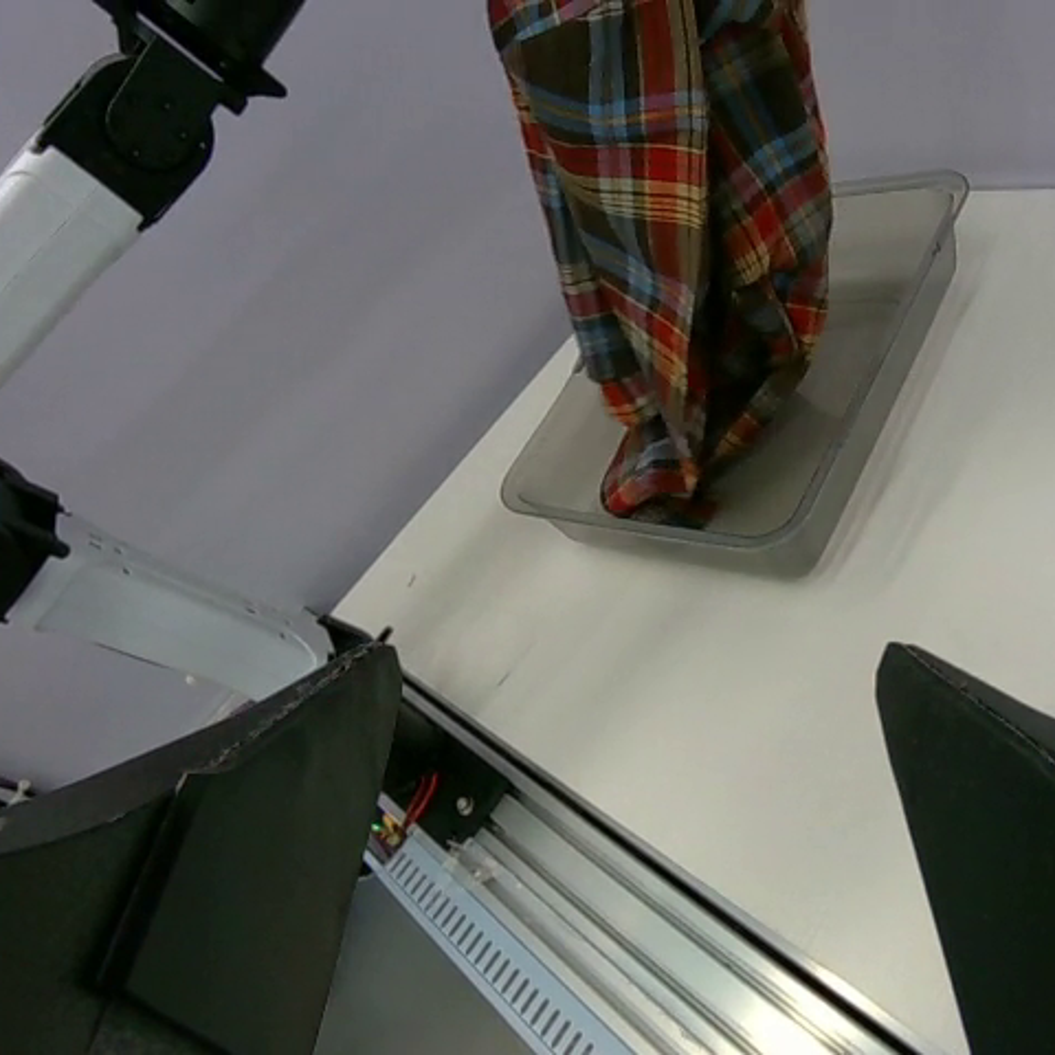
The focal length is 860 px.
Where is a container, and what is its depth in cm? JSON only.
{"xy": [814, 482], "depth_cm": 61.2}
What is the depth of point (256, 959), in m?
0.095
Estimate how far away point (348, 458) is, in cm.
93.6
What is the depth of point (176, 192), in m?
0.431
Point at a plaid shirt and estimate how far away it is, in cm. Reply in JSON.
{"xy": [667, 110], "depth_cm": 46.4}
